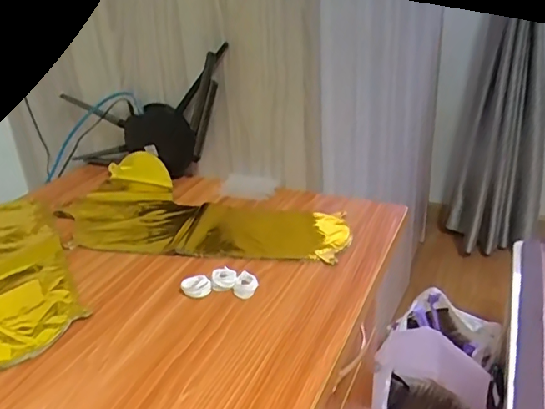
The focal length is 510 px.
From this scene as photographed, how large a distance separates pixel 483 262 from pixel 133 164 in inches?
56.48

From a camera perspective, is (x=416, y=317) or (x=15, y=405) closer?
(x=15, y=405)

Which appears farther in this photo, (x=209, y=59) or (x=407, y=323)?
(x=407, y=323)

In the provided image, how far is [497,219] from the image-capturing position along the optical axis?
1769mm

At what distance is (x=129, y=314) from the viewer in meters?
0.504

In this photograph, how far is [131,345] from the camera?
0.462m

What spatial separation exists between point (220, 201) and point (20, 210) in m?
0.288

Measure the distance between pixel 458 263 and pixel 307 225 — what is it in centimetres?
133.5

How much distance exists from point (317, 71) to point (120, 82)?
31.1 cm

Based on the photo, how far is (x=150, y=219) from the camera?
69.1 centimetres

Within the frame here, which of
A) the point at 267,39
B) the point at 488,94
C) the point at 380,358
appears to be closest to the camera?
the point at 267,39

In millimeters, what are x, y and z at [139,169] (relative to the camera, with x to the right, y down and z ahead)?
(-205, -55, 791)

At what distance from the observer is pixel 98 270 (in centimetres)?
58.2

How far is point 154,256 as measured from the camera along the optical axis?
0.596 metres

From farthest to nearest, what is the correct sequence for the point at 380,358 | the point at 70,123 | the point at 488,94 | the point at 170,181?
the point at 488,94
the point at 380,358
the point at 70,123
the point at 170,181

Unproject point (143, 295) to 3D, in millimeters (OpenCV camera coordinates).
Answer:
(-133, 95, 532)

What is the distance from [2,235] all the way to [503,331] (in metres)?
1.064

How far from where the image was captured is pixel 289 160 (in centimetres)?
73.1

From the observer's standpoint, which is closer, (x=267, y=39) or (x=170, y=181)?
(x=267, y=39)

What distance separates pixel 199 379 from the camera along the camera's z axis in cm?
42.3

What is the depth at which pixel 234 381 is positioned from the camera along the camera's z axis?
420 millimetres

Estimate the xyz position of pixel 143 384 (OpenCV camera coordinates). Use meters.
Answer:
(-0.106, 0.148, 0.421)

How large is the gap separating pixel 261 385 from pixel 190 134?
447mm
